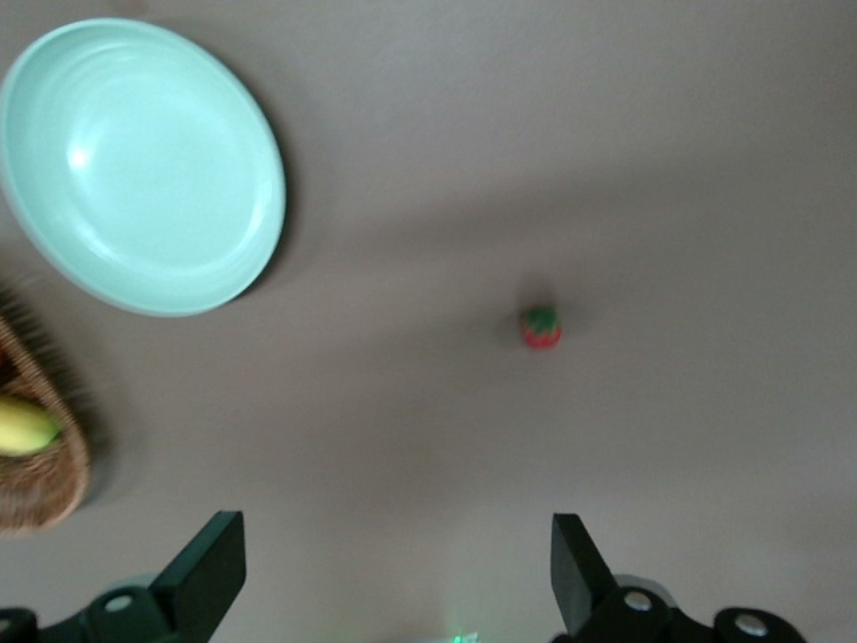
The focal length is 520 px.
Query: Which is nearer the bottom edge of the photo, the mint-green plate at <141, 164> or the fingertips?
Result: the fingertips
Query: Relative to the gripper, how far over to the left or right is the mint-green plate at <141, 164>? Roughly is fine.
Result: 202 millimetres left
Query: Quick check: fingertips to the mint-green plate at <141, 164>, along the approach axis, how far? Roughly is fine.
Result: 224 millimetres
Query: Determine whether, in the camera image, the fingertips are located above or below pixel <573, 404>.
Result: below
